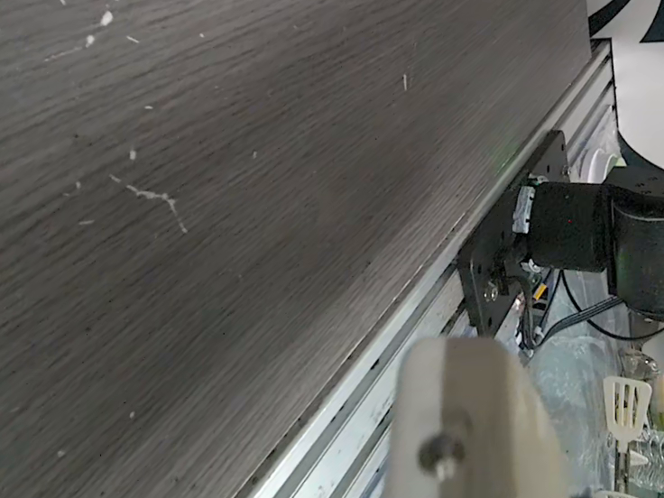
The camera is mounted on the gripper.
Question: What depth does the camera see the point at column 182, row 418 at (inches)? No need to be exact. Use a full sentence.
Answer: The depth of the point at column 182, row 418 is 9 in.

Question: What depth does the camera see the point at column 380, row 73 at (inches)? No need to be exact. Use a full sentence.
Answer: The depth of the point at column 380, row 73 is 12 in.

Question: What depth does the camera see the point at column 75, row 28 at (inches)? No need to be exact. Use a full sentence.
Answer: The depth of the point at column 75, row 28 is 8 in.

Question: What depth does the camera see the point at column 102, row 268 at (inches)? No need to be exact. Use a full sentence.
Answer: The depth of the point at column 102, row 268 is 8 in.

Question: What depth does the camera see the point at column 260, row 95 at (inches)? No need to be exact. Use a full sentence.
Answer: The depth of the point at column 260, row 95 is 10 in.

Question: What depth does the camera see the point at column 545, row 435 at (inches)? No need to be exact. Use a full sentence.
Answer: The depth of the point at column 545, row 435 is 3 in.

